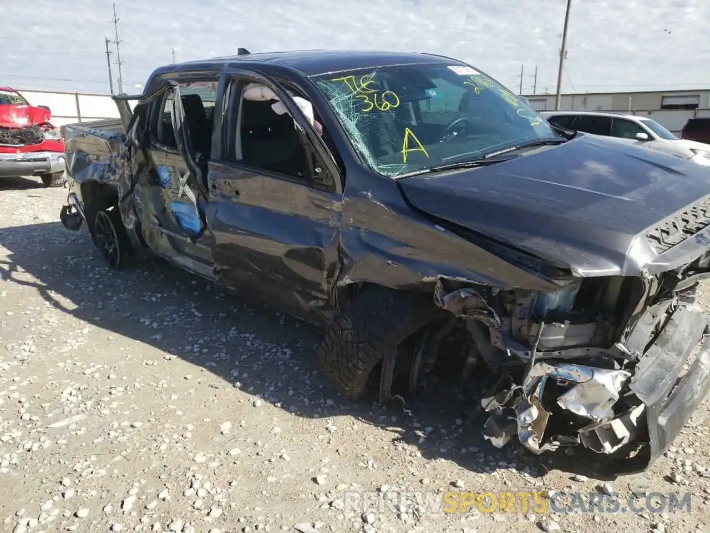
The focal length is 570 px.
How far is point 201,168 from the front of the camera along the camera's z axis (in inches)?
158

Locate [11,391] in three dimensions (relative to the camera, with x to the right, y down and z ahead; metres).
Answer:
(-2.19, 0.79, 3.61)

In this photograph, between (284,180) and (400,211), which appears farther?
(284,180)

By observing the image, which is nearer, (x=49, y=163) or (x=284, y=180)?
(x=284, y=180)

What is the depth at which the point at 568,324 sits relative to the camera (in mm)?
2406

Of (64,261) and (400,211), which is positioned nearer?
(400,211)

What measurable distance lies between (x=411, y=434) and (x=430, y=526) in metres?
0.67

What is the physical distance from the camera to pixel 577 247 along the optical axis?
2258 millimetres

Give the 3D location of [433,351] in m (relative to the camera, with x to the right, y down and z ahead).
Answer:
(0.42, 0.45, 3.04)

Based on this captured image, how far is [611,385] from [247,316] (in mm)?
2957

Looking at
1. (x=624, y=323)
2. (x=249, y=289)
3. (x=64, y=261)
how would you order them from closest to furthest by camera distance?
1. (x=624, y=323)
2. (x=249, y=289)
3. (x=64, y=261)

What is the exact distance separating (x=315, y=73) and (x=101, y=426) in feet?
7.83

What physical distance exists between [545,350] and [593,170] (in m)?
1.06

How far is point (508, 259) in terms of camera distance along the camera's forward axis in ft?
7.68

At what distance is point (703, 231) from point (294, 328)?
110 inches

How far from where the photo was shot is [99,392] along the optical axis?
3.58m

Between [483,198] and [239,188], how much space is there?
67.8 inches

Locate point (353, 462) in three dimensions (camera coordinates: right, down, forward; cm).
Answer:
(-1, 99, 286)

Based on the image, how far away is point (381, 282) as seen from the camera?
113 inches

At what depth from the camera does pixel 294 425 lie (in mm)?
3193

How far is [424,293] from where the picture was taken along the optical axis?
280cm

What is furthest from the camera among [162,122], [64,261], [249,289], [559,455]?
[64,261]

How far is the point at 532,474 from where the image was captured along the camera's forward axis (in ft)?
8.98
